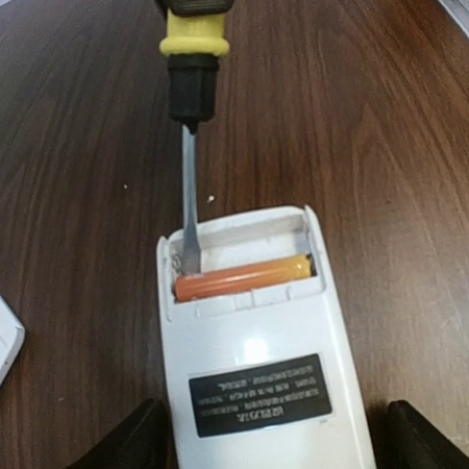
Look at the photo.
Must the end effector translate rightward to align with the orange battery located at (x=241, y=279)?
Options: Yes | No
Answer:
No
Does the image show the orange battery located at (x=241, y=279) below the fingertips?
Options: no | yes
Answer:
no
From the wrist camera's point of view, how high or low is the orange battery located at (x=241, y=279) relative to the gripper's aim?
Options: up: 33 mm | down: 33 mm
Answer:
up: 33 mm
